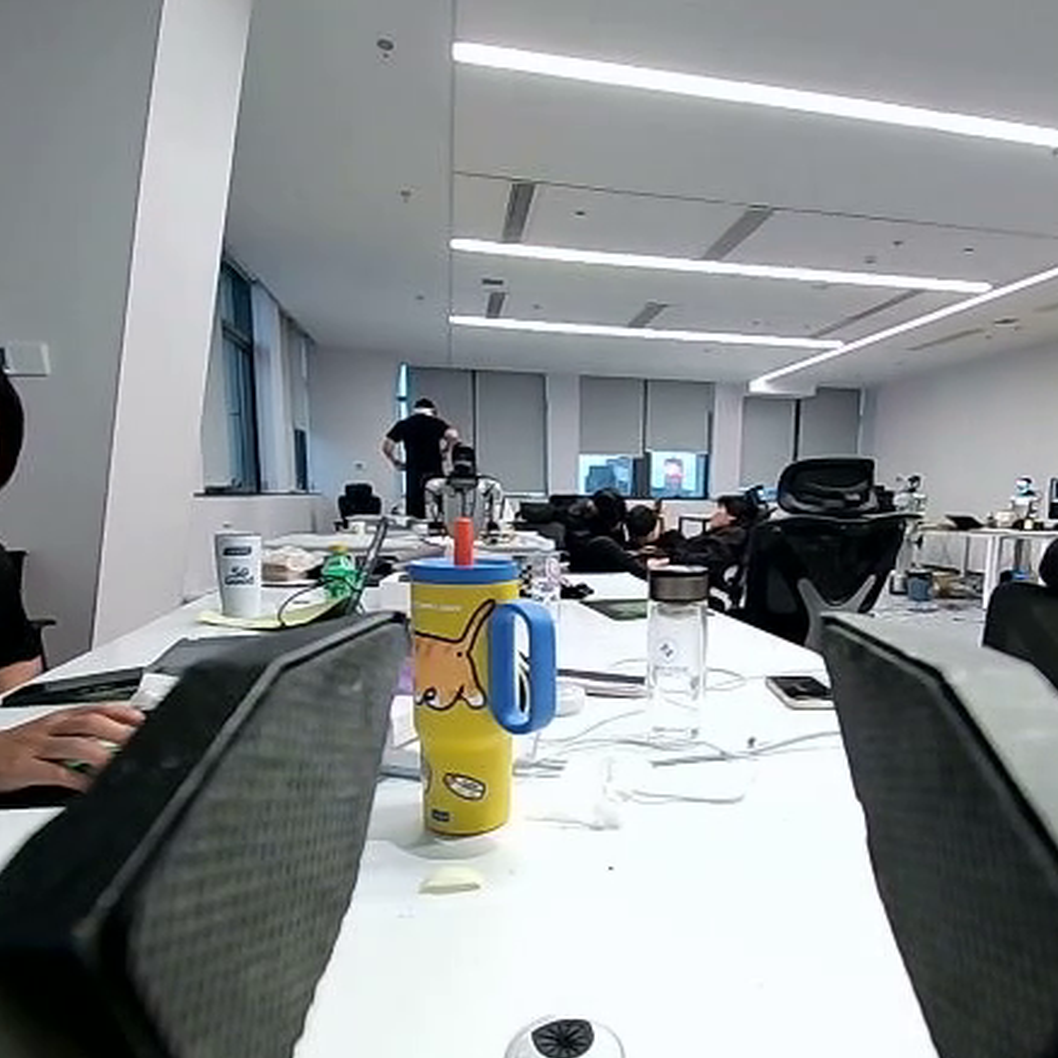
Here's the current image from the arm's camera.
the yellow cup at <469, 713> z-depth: 55 cm.
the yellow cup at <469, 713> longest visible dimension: 21 cm.
